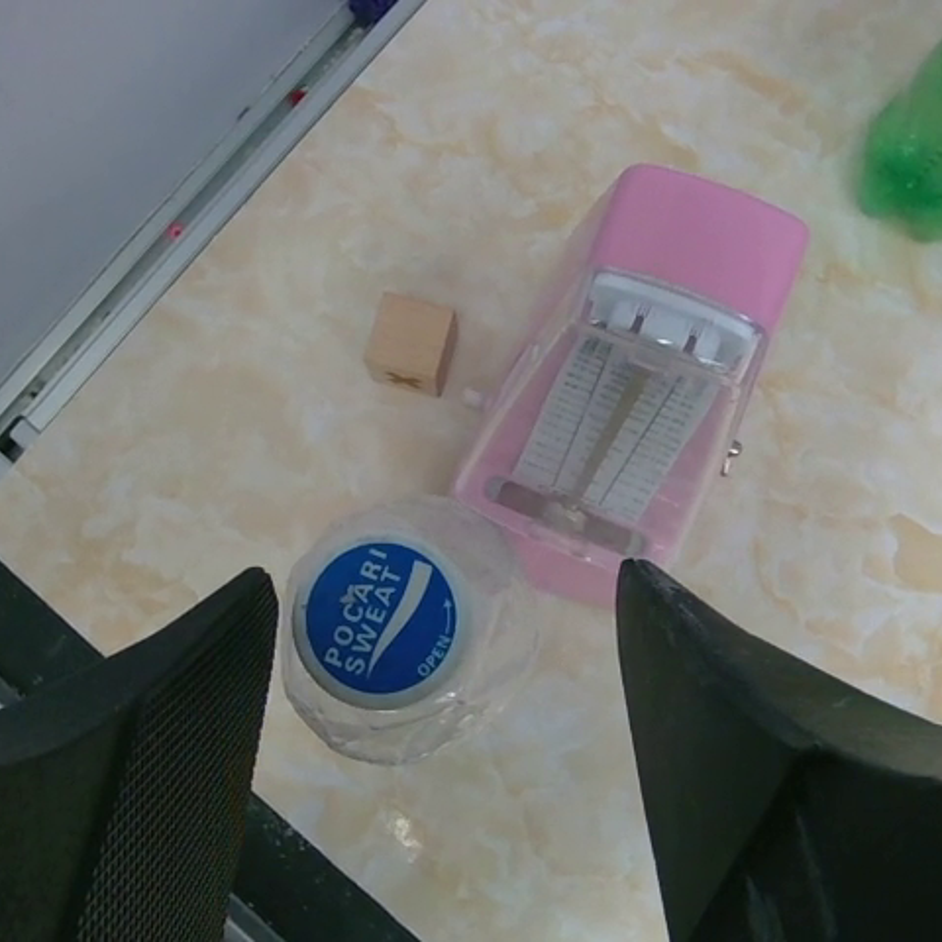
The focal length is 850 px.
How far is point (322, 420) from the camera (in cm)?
36.3
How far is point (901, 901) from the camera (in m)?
0.061
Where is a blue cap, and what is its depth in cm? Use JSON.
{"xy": [381, 617], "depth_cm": 13.6}
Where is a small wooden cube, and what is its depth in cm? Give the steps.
Pixel: (411, 342)
Edge pixels: (400, 385), (423, 300)
Apparent size = √((423 − 400)² + (385 − 300)²) = 88 px
True size ≈ 3.5 cm
Distance = focal length × true size ÷ apparent size = 850 × 3.5 ÷ 88 = 33.8 cm
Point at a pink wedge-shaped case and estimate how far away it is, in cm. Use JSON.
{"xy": [642, 373], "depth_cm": 17.2}
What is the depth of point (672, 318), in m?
0.159
